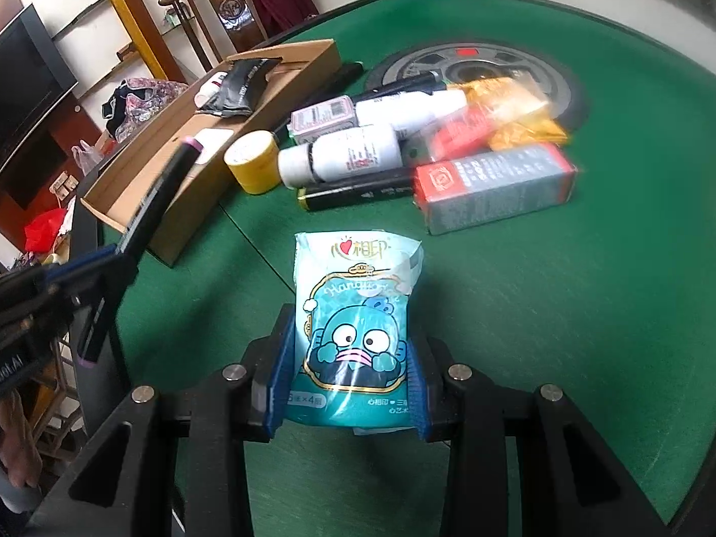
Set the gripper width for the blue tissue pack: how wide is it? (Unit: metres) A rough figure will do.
0.04

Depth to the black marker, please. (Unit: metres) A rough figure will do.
0.19

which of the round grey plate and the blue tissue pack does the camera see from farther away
round grey plate

